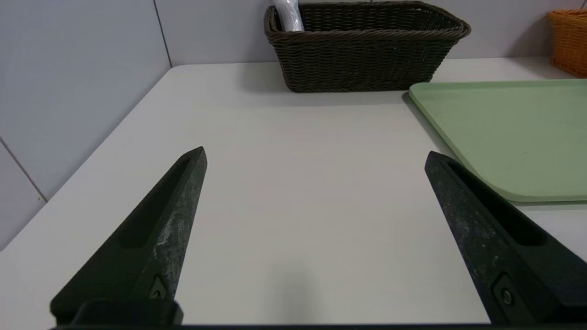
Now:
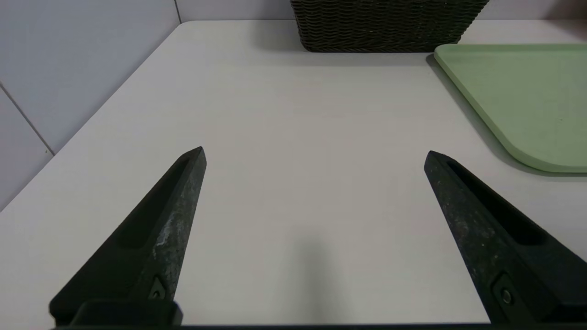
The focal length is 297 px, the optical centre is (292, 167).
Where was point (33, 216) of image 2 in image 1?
[24, 263]
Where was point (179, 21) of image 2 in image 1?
[170, 65]
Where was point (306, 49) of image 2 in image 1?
[290, 90]
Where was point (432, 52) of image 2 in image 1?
[407, 90]
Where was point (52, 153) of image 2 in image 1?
[45, 200]
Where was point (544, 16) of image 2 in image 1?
[506, 54]
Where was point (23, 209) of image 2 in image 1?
[14, 256]
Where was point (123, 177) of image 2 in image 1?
[115, 220]
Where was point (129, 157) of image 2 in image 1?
[121, 201]
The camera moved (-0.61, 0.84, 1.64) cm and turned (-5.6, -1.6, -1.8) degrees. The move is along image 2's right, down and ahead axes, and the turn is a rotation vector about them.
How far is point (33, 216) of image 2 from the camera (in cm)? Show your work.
In image 1: (24, 263)
Lens distortion: small
With the camera's turn undone = (24, 263) rotated by (5.6, 1.6, 1.8) degrees = (43, 222)
Shift in x = 43 - 33 = 10 px
Pixels from centre = 43 - 292 = -249 px
Depth = (focal length * move right - pixels from centre * move ahead) / shift = (297 * (-0.61) - (-249) * 1.64) / 10 = (-181.17 - (-408.36)) / 10 = 227.19 / 10 = 22.7 cm
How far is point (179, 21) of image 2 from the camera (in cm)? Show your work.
In image 1: (170, 65)
Lens distortion: small
With the camera's turn undone = (170, 65) rotated by (5.6, 1.6, 1.8) degrees = (179, 29)
Shift in y = 29 - 21 = 8 px, too small to triangulate
Estimated depth: about 57.8 cm
